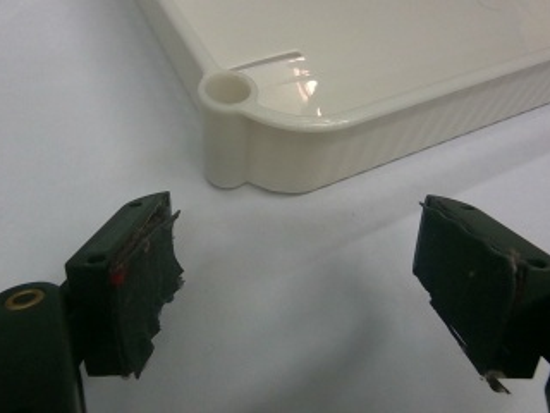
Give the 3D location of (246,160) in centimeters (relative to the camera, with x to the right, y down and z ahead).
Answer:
(-1.0, -1.6, 12.9)

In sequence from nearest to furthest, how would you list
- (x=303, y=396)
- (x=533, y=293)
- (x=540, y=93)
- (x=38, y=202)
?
(x=533, y=293), (x=303, y=396), (x=38, y=202), (x=540, y=93)

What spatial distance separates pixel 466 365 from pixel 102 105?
0.541 ft

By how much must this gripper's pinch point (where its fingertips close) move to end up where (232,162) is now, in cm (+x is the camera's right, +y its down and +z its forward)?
(-2.0, -2.3, 1.5)

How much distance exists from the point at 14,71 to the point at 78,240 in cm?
9.2

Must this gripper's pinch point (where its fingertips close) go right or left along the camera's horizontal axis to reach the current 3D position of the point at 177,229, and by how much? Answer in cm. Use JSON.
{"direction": "left", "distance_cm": 4.0}

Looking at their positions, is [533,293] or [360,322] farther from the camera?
[360,322]

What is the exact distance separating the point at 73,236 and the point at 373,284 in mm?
103

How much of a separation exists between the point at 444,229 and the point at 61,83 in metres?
0.160

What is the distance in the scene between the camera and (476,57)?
19.2 centimetres

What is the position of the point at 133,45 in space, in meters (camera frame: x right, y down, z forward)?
(-0.067, -0.076, 0.173)

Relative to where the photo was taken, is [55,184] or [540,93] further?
[540,93]

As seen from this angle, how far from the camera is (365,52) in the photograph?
18.5 cm

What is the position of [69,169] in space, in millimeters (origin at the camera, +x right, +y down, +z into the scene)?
(-77, -14, 136)

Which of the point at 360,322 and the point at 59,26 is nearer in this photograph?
the point at 360,322

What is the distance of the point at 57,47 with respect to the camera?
0.551 ft

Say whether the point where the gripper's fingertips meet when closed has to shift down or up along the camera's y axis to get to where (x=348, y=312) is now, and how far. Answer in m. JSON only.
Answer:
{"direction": "down", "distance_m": 0.027}

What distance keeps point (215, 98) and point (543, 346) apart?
0.335 feet

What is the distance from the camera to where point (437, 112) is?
0.444 ft

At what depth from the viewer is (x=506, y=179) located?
0.515 feet

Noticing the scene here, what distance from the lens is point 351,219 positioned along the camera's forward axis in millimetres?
139

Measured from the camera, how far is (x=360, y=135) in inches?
4.89

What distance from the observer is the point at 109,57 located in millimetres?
168

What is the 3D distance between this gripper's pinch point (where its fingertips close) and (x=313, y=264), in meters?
0.021

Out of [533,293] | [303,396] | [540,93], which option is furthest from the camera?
[540,93]

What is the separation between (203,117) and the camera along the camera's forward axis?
0.384ft
